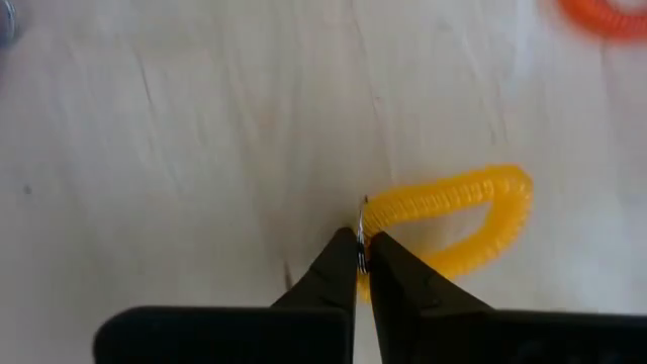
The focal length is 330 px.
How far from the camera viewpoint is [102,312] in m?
0.085

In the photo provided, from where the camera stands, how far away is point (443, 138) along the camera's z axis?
0.101 m

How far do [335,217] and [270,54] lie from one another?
0.049m

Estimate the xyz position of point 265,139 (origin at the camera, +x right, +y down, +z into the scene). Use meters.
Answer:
(-0.017, -0.013, 0.090)

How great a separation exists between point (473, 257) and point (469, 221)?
1.2cm

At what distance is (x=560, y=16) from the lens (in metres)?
0.106

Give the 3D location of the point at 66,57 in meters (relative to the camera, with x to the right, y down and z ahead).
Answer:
(-0.064, -0.032, 0.079)

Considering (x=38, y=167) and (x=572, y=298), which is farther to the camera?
(x=572, y=298)

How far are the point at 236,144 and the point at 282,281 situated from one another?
4.1 cm

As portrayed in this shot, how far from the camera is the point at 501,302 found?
11.1 centimetres

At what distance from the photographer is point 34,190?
8.0cm

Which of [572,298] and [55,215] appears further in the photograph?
[572,298]

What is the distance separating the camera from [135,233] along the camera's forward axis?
85 millimetres

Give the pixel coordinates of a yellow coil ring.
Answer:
(456, 219)

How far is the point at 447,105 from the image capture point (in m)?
0.100

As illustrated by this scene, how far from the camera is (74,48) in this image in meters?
0.080

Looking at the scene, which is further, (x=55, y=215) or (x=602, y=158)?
(x=602, y=158)
